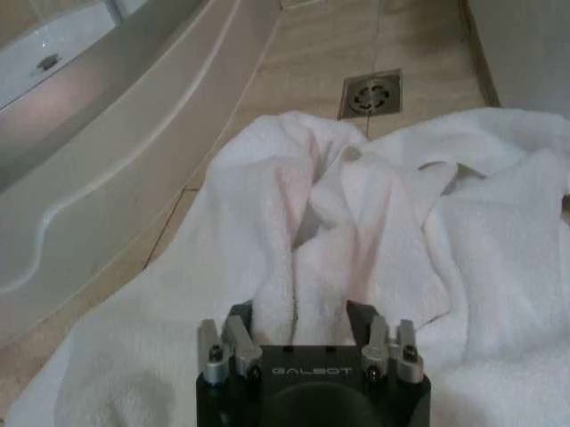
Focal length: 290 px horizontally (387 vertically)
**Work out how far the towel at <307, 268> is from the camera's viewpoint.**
approximately 9.3 inches

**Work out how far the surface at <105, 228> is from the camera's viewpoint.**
approximately 17.0 inches

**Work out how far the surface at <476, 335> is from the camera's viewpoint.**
approximately 8.9 inches

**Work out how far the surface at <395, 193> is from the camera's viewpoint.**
approximately 11.3 inches

